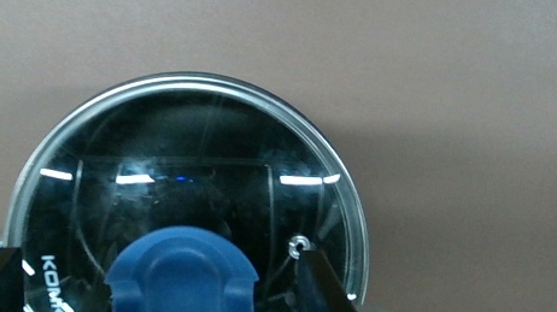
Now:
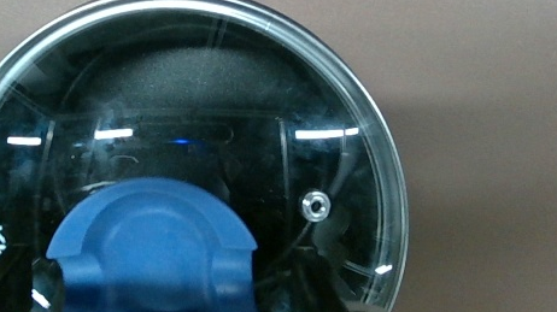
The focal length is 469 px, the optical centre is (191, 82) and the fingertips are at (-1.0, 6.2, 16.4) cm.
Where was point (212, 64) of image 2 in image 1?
[214, 124]
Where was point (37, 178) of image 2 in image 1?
[86, 219]
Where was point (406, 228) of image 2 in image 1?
[366, 262]
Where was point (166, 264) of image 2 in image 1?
[189, 290]
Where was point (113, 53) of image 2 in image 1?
[134, 112]
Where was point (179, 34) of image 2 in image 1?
[188, 100]
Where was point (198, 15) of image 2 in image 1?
[206, 92]
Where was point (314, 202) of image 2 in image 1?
[297, 244]
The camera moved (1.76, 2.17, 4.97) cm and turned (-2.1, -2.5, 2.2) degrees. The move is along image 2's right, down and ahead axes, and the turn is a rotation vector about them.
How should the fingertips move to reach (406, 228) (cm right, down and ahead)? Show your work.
Match in image 1: (366, 262)
Lens distortion: small, but the shift is too small to rely on once the turn is undone
Estimated depth ≈ 16.8 cm
Right of the camera = (x − centre x) × depth / focal length = (406 − 191) × 16.8 / 469 = 7.7 cm
Down from the camera = (y − centre y) × depth / focal length = (228 − 82) × 16.8 / 469 = 5.2 cm
From the fingertips = (right, down, depth) − fingertips = (7.7, 5.2, 16.8) − (-1.0, 6.2, 16.4) = (8.7, -1.0, 0.4) cm
Would closing now pinch that exact spot? no
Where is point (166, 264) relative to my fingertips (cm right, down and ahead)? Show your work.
Match in image 1: (189, 290)
Lens distortion: small
Corrected for the turn = (189, 290) rotated by (2.1, 2.5, -2.2) degrees = (217, 270)
Disparity in x = 217 − 166 = 51 px
Pixels from centre = 217 − 191 = 26 px
Depth = (focal length × move right − pixels from centre × move ahead) / disparity = (469 × 1.76 − 26 × 4.97) / 51 = (825.44 − 129.22) / 51 = 696.22 / 51 = 13.7 cm
Right of the camera = (x − centre x) × depth / focal length = (166 − 191) × 13.7 / 469 = -0.7 cm
Down from the camera = (y − centre y) × depth / focal length = (264 − 82) × 13.7 / 469 = 5.3 cm
From the fingertips = (right, down, depth) − fingertips = (-0.7, 5.3, 13.7) − (-1.0, 6.2, 16.4) = (0.3, -0.9, -2.7) cm
Would closing now pinch that exact spot? maybe
